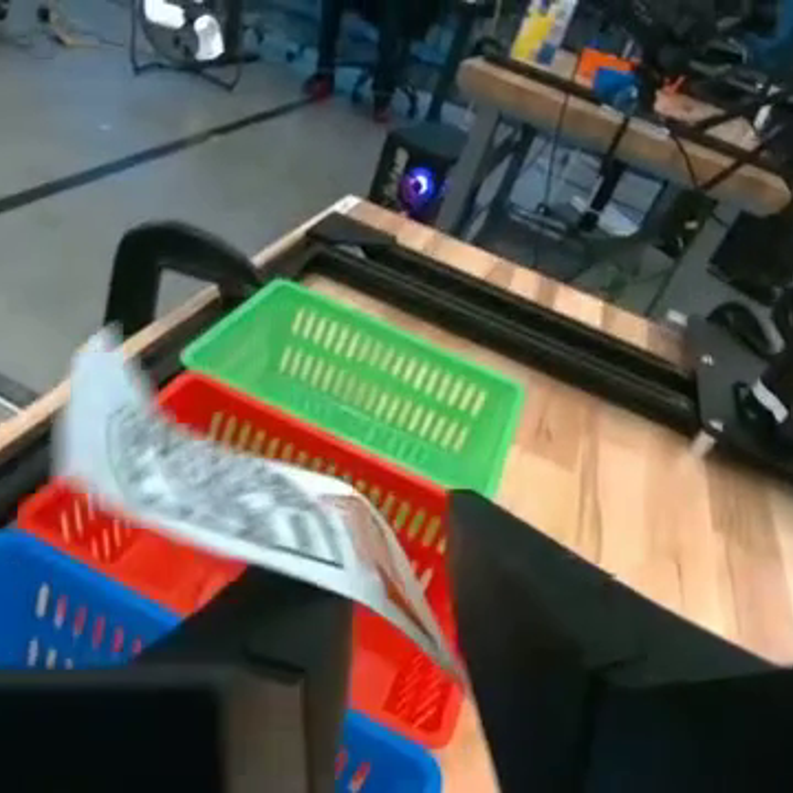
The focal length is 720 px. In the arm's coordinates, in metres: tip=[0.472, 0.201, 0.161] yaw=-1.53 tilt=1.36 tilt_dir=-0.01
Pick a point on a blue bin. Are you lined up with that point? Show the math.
Blue bin: at (18, 609)
Spot straight below the gripper: below the picture
Gap right in the picture ≈ -0.089 m
Gap up in the picture ≈ 0.074 m
Picture right, in the arm's axes = (cos(yaw), sin(yaw)) = (cos(-1.53), sin(-1.53)) = (0.041, -0.999)
Picture up, in the arm's axes = (-sin(yaw), cos(yaw)) = (0.999, 0.041)
Move = gap right * picture right + gap up * picture up = -0.089 * (0.041, -0.999) + 0.074 * (0.999, 0.041) = (0.070, 0.092) m
Goal = tip + move = (0.472, 0.201) + (0.070, 0.092) = (0.542, 0.293) m
Length of the move = sqrt(0.070^2 + 0.092^2) = 0.116 m
Lined up (within 0.02 m)? 0.116 >= 0.02, so no
